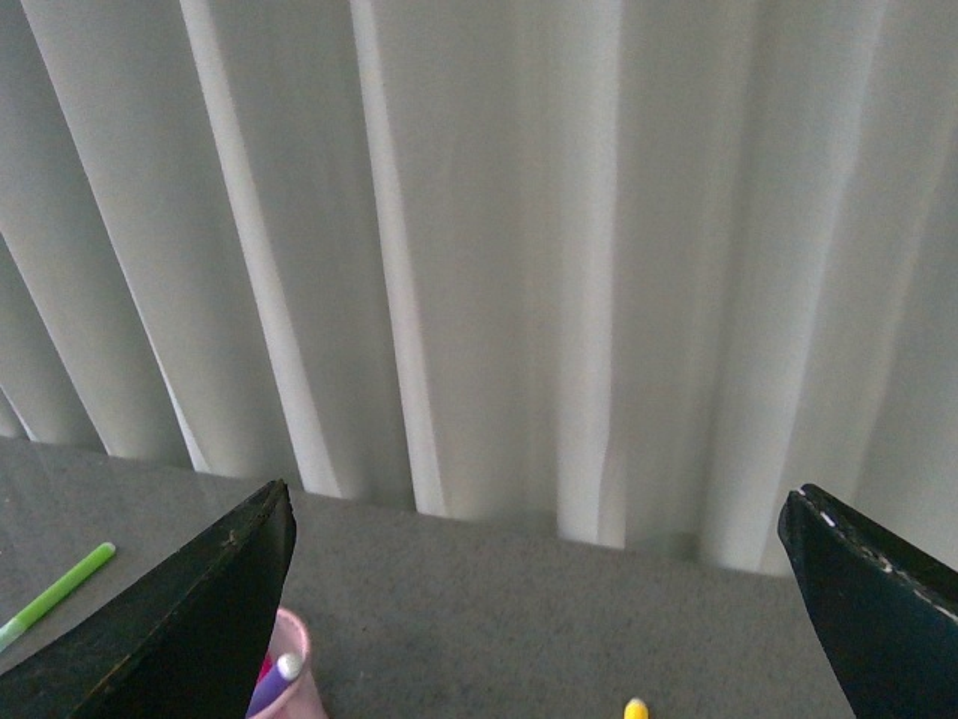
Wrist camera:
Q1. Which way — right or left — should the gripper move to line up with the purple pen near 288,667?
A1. left

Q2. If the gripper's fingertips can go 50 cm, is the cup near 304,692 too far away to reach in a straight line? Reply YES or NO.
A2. NO.

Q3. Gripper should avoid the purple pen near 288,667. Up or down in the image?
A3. up

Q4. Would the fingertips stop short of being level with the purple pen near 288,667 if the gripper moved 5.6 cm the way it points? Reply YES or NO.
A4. YES.

